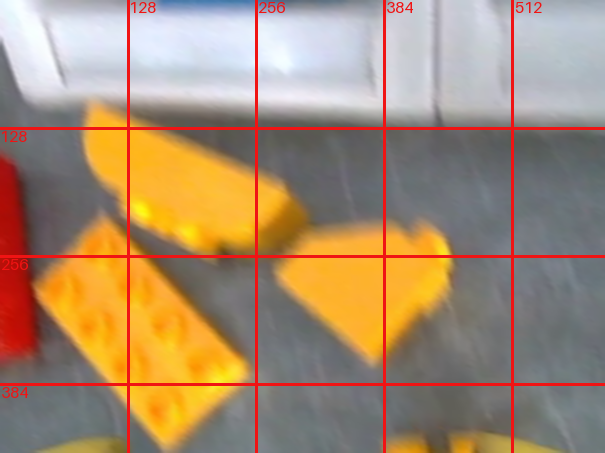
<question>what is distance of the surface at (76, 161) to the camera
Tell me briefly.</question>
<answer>About 246 mm.</answer>
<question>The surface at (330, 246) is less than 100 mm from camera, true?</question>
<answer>no</answer>
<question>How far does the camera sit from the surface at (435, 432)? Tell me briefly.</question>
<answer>Estimated at 202 mm.</answer>
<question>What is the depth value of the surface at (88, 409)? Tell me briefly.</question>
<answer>The camera is 226 mm from the surface at (88, 409).</answer>
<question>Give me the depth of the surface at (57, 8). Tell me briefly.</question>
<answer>That's 211 mm.</answer>
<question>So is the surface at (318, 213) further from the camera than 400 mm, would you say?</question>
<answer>no</answer>
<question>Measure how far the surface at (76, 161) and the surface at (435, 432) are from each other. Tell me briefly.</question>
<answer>Approximately 139 mm.</answer>
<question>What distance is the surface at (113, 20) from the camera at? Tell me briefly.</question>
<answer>202 mm.</answer>
